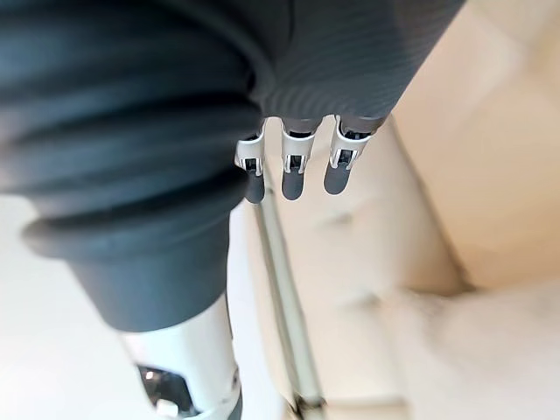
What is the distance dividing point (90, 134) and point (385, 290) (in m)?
0.573

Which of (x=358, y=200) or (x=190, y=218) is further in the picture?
(x=358, y=200)

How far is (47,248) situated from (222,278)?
0.039 meters

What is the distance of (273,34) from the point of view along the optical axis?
2.22 inches

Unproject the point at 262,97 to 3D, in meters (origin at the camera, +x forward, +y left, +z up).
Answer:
(0.068, 0.003, 0.032)

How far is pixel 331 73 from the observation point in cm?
7.5

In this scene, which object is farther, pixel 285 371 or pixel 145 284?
pixel 285 371

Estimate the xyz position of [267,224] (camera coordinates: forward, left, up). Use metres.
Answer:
(0.781, 0.018, -0.012)

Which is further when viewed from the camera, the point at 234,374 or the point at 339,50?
the point at 234,374

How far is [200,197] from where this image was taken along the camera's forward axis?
61 millimetres

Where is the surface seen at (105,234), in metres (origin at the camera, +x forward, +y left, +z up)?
(0.052, 0.033, -0.003)

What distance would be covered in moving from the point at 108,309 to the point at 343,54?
0.086 meters

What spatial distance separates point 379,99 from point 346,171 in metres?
0.080

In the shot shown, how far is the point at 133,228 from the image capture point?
0.175 ft

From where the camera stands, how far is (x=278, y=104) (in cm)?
8.3

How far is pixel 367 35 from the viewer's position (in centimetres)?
6.4

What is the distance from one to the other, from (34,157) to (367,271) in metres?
0.580

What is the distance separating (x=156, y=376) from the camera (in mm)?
70

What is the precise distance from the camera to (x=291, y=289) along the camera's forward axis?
0.688 metres

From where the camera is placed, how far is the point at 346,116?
0.380ft

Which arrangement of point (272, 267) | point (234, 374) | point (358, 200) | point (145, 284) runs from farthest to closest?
1. point (272, 267)
2. point (358, 200)
3. point (234, 374)
4. point (145, 284)

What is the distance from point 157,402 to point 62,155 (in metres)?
0.068

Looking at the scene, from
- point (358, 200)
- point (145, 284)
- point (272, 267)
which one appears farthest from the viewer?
point (272, 267)
